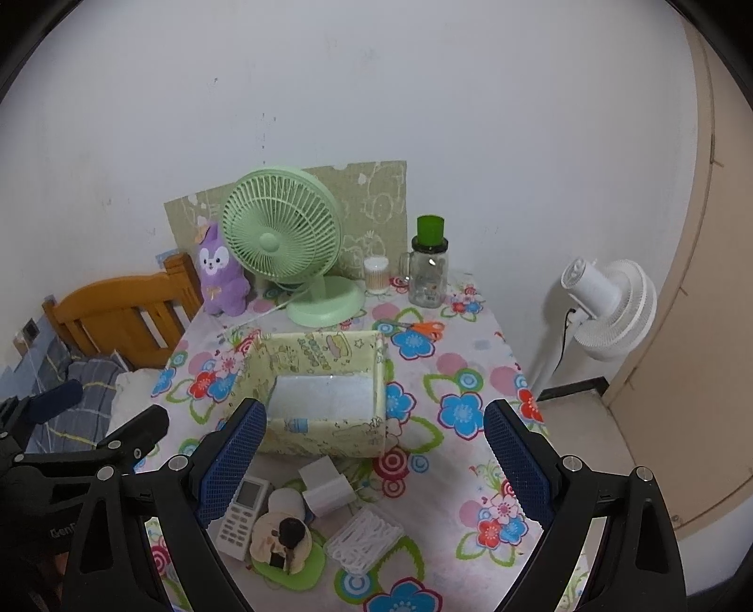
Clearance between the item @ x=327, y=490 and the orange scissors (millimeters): 293
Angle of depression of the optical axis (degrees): 37
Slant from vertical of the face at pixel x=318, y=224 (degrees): 2
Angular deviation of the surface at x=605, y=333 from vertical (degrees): 26
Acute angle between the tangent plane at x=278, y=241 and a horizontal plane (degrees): 83
